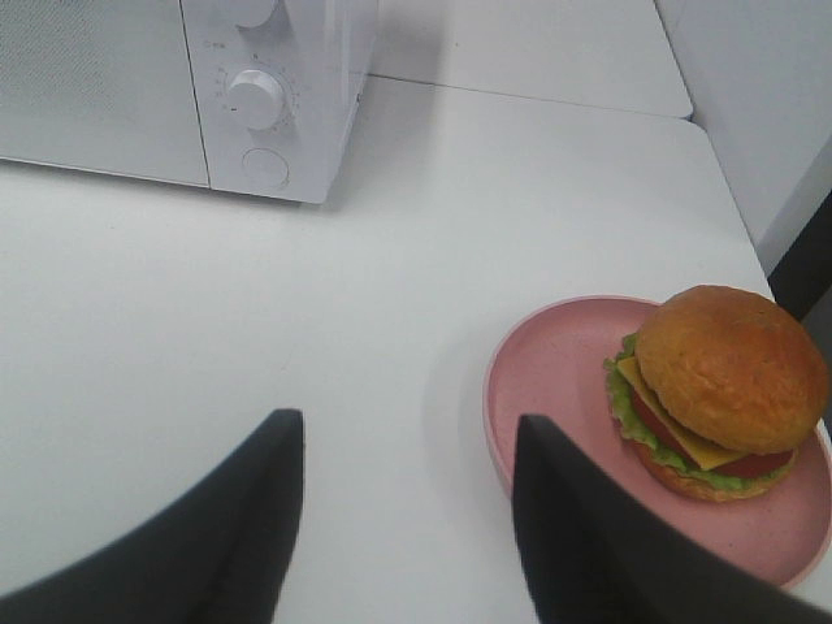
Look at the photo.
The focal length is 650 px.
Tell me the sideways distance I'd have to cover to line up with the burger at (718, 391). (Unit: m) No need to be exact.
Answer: right 0.16m
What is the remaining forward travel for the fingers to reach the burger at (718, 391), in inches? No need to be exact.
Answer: 7in
